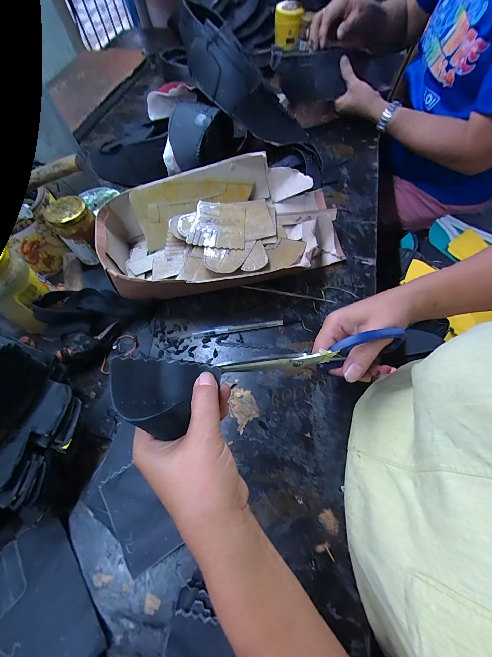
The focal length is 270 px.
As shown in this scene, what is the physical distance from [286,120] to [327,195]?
0.634 feet

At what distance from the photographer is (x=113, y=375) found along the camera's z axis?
0.206 metres

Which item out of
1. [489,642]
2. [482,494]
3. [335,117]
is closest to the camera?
[489,642]

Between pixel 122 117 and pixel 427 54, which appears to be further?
pixel 122 117

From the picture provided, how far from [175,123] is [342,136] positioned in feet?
1.215

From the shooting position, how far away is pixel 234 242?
1.391 feet

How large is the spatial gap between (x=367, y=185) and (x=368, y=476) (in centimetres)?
50.4

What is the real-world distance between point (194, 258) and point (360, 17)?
66.3 centimetres

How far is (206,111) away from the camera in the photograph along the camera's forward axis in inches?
19.58

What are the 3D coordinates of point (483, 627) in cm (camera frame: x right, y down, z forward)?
(11.4, 14.2, 12.8)

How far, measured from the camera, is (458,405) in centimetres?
18.8

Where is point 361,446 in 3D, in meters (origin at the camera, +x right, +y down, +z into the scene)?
(0.120, 0.122, 0.277)

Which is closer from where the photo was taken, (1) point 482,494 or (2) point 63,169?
(1) point 482,494

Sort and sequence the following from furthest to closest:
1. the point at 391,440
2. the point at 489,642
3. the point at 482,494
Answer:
the point at 391,440 → the point at 482,494 → the point at 489,642

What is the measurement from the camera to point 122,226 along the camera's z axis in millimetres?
468

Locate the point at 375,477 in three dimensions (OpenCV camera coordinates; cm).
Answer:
(11.9, 13.7, 24.6)

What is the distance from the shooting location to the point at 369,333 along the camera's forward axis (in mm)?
253

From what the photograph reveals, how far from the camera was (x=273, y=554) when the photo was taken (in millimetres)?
189

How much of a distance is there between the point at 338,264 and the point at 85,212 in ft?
1.309

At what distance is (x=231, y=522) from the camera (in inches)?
6.58

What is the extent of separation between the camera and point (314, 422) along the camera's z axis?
1.078ft

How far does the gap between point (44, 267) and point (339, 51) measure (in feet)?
2.327

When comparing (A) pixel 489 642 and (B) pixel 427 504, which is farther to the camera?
(B) pixel 427 504
